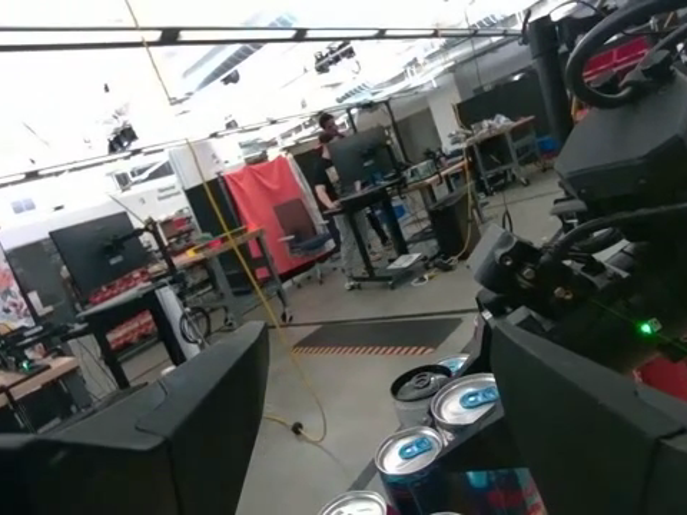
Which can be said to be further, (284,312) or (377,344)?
(284,312)

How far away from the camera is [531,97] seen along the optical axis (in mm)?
5389

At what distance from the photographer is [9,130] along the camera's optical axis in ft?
13.436

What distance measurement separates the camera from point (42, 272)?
3556mm

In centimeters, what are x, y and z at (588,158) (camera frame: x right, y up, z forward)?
(11.8, 4.8, 22.4)

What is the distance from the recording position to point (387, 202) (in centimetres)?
464.4

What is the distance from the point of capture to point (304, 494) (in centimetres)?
199.5

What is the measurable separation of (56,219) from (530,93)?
5240 mm

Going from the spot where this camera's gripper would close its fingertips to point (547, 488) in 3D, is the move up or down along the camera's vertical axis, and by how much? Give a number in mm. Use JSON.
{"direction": "down", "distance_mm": 22}

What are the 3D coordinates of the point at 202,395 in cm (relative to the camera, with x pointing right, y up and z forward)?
(-2.1, -2.0, 6.8)

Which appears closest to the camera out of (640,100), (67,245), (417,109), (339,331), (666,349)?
(640,100)

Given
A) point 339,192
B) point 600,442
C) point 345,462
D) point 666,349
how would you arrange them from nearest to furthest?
point 600,442 < point 666,349 < point 345,462 < point 339,192

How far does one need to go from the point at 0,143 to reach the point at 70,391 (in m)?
2.857

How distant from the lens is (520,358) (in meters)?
0.091

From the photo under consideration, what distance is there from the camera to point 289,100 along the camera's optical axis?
17.432ft

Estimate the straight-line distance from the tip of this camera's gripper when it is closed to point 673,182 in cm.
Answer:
17.7

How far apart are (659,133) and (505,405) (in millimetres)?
169

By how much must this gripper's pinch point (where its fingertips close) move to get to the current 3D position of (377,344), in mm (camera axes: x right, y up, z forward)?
(229, -594, 3181)

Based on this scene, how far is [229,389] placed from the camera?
0.254 ft

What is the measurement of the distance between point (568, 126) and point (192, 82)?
470.7 centimetres

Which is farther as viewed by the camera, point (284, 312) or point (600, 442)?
point (284, 312)

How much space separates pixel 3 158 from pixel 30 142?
0.270 metres

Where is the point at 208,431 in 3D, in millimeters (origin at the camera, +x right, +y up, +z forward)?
(-20, -26, 69)

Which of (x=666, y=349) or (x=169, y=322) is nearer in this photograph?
(x=666, y=349)

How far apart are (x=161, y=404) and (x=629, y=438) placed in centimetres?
6.5

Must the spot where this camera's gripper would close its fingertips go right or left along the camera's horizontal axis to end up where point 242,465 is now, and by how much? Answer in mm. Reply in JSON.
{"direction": "left", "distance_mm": 28}

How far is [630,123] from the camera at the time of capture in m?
0.219
